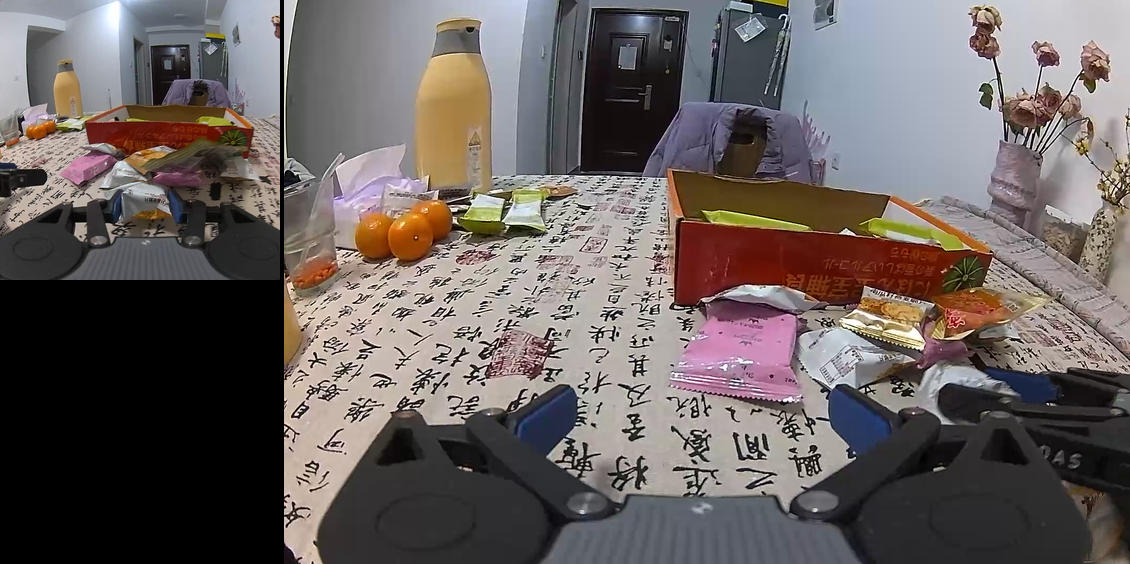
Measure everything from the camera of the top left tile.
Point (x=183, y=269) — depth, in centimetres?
3.7 cm

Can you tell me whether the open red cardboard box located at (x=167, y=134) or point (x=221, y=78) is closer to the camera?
the open red cardboard box located at (x=167, y=134)

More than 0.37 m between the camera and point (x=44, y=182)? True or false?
false

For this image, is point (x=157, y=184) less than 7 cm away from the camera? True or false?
false

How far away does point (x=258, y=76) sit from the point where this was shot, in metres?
1.245 m

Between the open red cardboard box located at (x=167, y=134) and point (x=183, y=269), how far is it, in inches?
9.7 in

